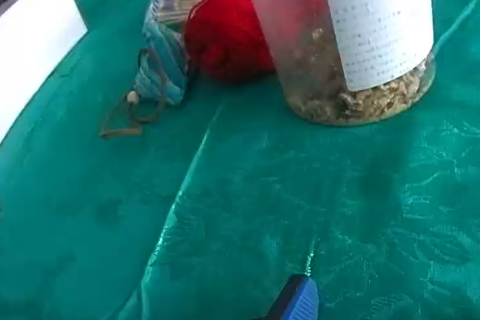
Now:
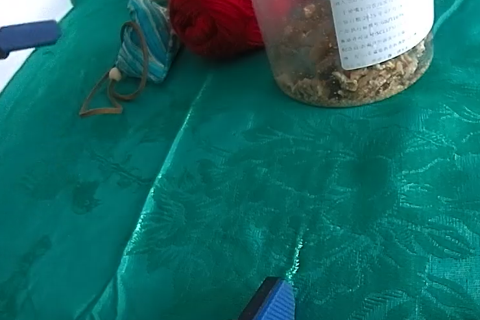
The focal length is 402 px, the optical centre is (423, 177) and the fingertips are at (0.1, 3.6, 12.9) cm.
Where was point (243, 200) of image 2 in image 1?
[259, 214]
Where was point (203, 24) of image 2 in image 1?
[217, 50]
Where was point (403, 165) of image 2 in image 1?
[406, 178]
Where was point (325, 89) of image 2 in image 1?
[334, 110]
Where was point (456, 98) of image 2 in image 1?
[456, 114]
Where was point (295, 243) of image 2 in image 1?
[307, 252]
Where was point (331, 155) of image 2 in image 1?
[340, 171]
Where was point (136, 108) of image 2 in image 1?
[155, 129]
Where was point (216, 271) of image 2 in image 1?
[235, 280]
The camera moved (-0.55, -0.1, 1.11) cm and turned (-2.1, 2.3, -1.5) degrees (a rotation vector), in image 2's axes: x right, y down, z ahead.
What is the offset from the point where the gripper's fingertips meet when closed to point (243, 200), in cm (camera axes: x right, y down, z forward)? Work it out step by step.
In image 1: (259, 214)
Lens distortion: too large to triangulate
Depth ≈ 14.3 cm
Right of the camera ≈ -6.9 cm
Down from the camera ≈ 0.9 cm
Offset = (right, down, depth) − fingertips = (-6.9, 0.9, 14.3) − (0.1, 3.6, 12.9) = (-7.0, -2.7, 1.4) cm
Between the fingers? no
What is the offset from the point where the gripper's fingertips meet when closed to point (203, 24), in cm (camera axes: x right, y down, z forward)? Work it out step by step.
In image 1: (217, 50)
Lens distortion: too large to triangulate
Depth ≈ 16.6 cm
Right of the camera ≈ -10.8 cm
Down from the camera ≈ -7.5 cm
Offset = (right, down, depth) − fingertips = (-10.8, -7.5, 16.6) − (0.1, 3.6, 12.9) = (-10.9, -11.1, 3.7) cm
Between the fingers? no
